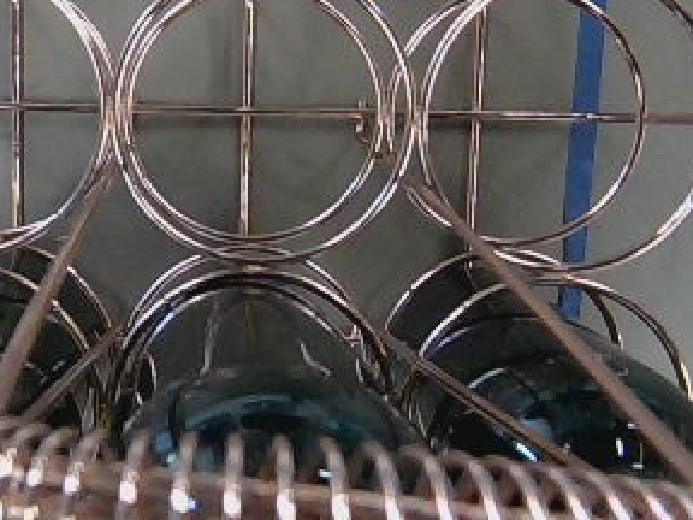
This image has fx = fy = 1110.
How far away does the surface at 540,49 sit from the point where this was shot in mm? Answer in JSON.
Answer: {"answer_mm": 436}
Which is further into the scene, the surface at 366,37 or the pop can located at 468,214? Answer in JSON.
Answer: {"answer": null}
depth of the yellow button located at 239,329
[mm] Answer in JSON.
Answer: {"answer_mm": null}
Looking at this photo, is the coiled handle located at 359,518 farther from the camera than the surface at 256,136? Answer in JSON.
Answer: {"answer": false}
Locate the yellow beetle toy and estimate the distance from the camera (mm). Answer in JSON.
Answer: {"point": null, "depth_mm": null}
